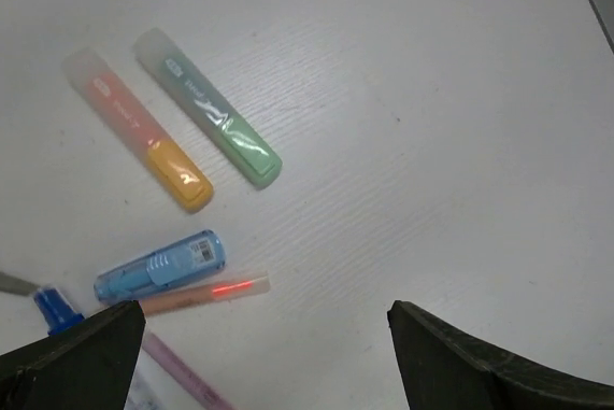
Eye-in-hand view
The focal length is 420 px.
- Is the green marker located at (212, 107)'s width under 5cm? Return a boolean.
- true
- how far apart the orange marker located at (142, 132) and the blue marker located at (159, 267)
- Roughly 8.4cm.
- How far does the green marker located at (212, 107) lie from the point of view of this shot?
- About 26.6cm.
